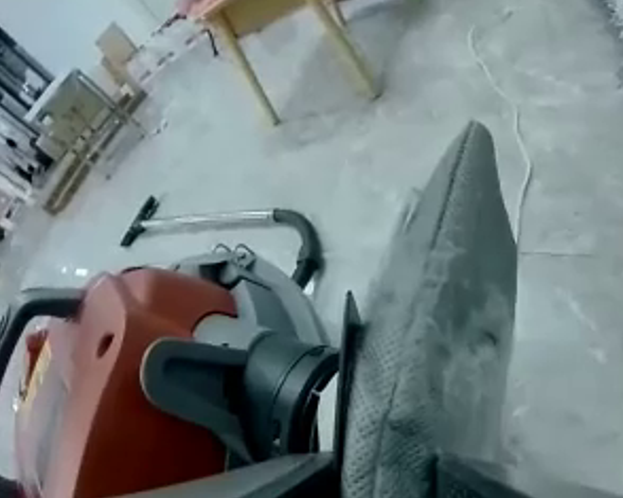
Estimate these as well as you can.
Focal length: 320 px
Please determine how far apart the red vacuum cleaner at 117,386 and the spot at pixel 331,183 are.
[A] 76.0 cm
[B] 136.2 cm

[A]

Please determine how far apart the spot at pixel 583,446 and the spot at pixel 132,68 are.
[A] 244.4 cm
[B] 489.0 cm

[B]

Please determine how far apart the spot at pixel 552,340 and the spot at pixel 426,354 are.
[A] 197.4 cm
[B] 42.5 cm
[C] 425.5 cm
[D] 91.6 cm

[B]

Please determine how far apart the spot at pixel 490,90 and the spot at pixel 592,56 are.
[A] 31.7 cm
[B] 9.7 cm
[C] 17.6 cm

[A]

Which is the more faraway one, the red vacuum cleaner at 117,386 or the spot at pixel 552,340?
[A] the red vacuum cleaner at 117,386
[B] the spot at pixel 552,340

[B]

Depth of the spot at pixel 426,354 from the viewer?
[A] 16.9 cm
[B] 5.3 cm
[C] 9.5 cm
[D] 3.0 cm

[C]

